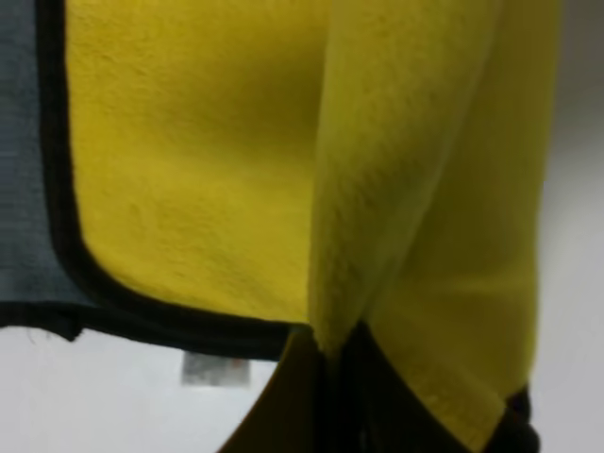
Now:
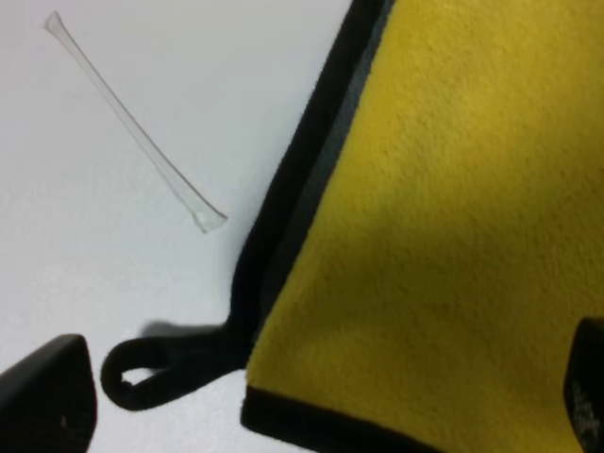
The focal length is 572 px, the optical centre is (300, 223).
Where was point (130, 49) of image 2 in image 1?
out of view
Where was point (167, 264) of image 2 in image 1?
out of view
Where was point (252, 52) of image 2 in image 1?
out of view
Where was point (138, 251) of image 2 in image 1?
out of view
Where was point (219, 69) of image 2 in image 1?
out of view
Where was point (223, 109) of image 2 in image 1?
out of view
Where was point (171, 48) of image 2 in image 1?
out of view
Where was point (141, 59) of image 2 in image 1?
out of view
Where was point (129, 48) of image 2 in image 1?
out of view
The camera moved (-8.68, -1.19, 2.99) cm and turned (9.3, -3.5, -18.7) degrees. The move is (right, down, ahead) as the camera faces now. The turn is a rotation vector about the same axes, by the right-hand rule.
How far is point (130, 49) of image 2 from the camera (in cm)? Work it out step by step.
In image 1: out of view, so can't triangulate
Depth by eye ≈ 18.5 cm
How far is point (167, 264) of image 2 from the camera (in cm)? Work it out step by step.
In image 1: out of view, so can't triangulate
Depth by eye ≈ 18.6 cm
